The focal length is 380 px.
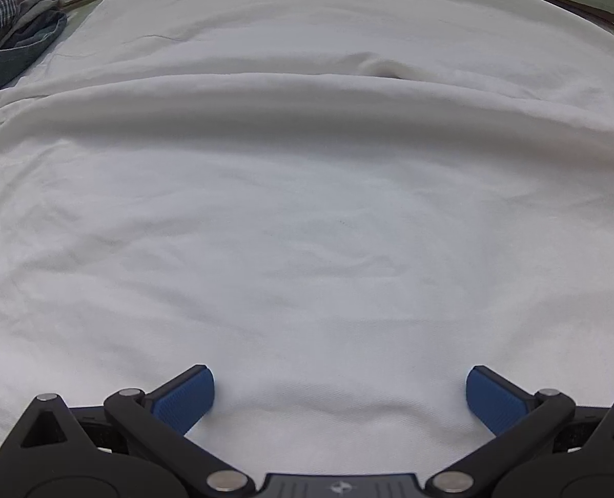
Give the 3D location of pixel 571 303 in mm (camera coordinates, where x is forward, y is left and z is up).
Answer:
(155, -131, -25)

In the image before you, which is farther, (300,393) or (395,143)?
(395,143)

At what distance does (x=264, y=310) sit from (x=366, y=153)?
4.29 inches

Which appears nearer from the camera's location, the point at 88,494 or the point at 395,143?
the point at 88,494

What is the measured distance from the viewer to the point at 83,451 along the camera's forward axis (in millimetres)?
62

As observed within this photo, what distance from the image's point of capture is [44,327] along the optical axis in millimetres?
168

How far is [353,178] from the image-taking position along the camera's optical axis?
20.5 centimetres

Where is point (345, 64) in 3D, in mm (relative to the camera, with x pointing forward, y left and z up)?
(208, -21, 110)

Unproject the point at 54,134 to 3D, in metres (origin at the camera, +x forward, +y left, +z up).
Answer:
(0.255, 0.209, 0.098)

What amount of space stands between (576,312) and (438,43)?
23.5cm

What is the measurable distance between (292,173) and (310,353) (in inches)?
4.03

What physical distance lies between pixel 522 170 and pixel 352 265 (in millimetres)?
127

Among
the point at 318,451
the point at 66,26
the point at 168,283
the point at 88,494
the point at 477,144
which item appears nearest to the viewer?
the point at 88,494

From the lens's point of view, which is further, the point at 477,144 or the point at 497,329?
the point at 477,144

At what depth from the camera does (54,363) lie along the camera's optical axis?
0.516ft

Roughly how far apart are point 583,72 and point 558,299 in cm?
22.5

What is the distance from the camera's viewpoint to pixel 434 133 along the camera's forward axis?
21.1cm

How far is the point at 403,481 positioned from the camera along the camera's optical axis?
0.058m

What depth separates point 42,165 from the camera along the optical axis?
9.41 inches

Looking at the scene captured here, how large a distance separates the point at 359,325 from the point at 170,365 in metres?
0.084

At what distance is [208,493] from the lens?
57mm

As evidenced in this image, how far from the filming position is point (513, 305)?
6.21 inches

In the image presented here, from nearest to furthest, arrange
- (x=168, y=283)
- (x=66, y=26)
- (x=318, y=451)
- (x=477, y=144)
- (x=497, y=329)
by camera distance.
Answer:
1. (x=318, y=451)
2. (x=497, y=329)
3. (x=168, y=283)
4. (x=477, y=144)
5. (x=66, y=26)
